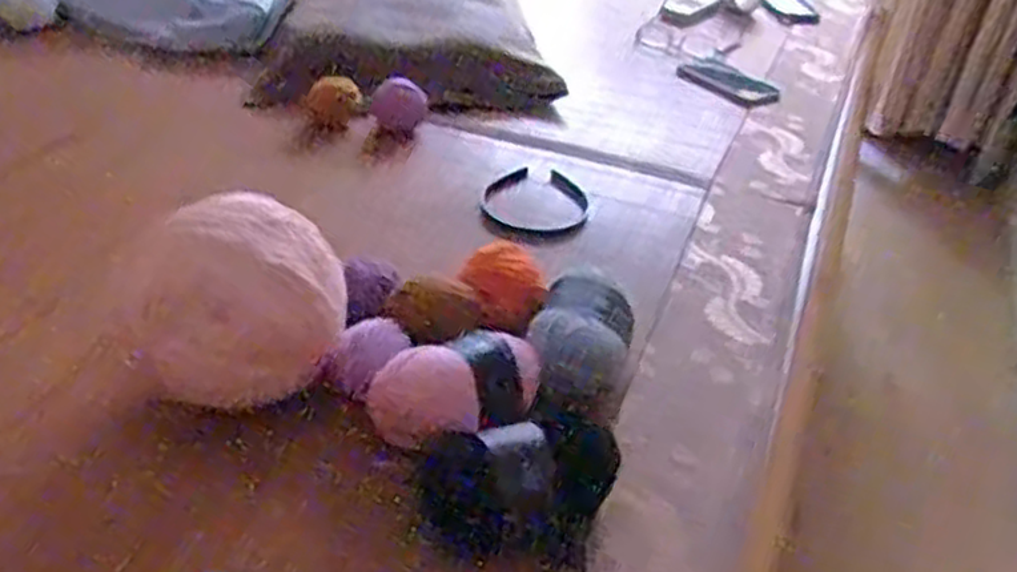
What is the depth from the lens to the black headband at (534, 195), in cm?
95.5
